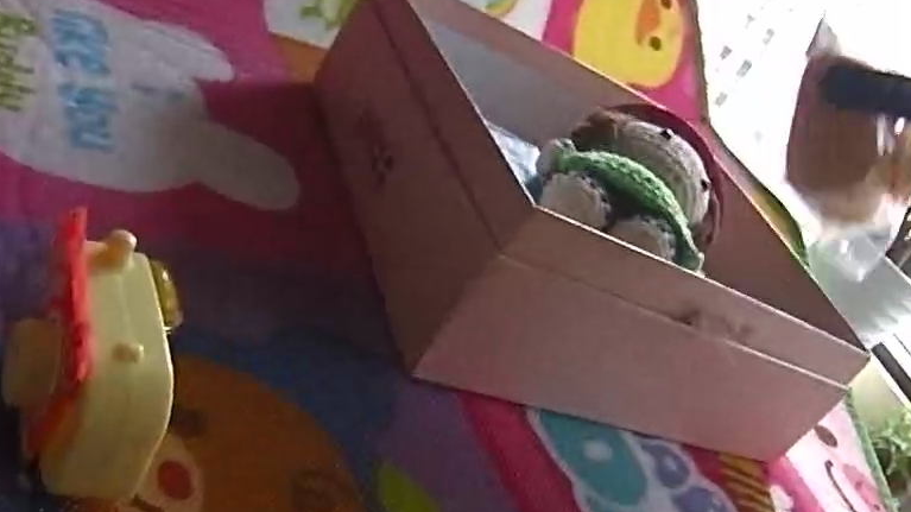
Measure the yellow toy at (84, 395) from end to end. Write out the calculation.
Real size ~ 5.7 cm
Opposite edges: (64, 499), (118, 229)
Size in the image = sqrt((118 - 64)**2 + (499 - 229)**2) = 275 px
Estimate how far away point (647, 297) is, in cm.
27.5
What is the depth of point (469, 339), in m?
0.270
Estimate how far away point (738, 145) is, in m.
2.500
